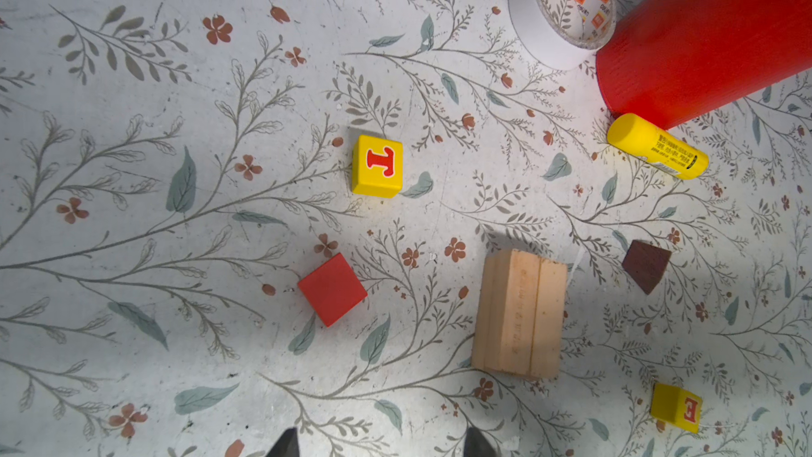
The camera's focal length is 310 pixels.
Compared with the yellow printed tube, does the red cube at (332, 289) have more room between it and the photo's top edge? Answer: yes
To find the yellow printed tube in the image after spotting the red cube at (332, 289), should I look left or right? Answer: right
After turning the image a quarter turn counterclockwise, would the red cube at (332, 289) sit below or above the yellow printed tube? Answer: below
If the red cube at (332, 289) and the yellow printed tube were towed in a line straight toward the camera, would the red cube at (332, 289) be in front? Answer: yes
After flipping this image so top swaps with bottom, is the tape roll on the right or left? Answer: right
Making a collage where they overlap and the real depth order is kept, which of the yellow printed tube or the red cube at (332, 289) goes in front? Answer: the red cube
